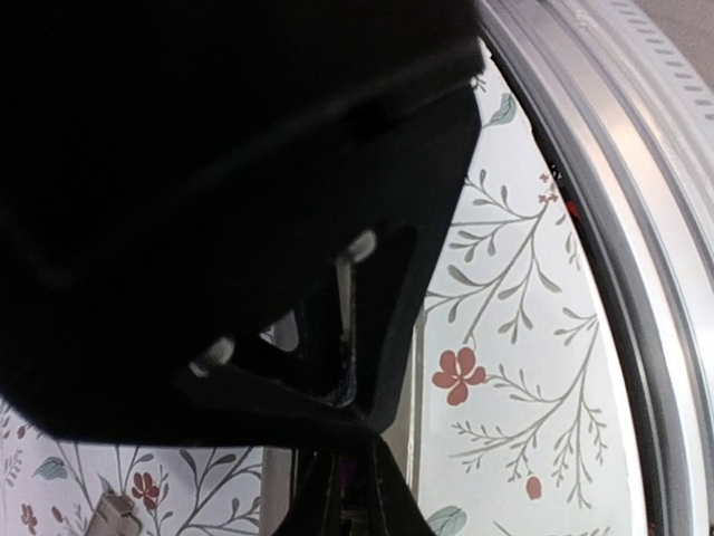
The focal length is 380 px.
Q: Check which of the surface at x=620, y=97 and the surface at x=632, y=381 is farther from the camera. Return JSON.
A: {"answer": "surface at x=620, y=97"}
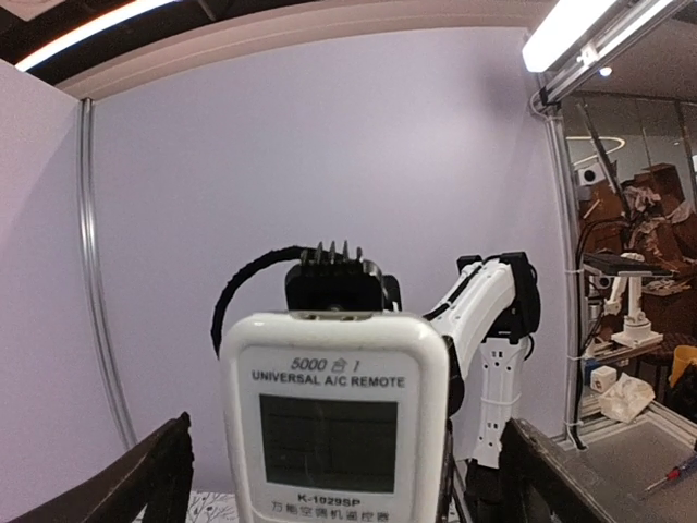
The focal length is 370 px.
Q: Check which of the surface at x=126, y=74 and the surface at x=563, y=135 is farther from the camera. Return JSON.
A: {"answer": "surface at x=126, y=74"}
